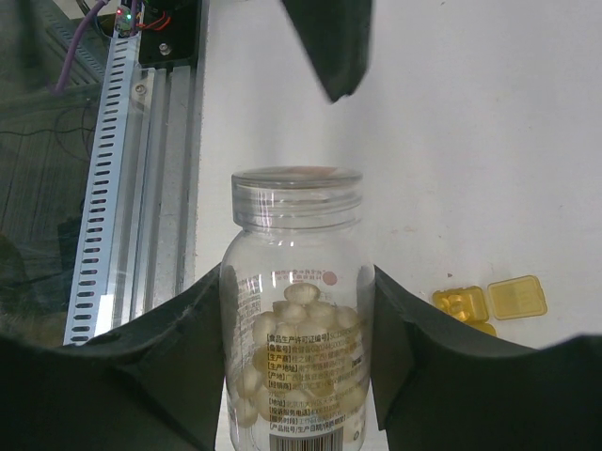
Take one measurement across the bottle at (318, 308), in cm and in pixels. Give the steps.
Real size ~ 4.7 cm
Opposite edges: (221, 308), (372, 308)
Size in pixels = 372 - 221 = 151 px
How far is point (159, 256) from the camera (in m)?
0.36
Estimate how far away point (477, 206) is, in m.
0.33
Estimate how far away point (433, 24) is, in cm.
39.6
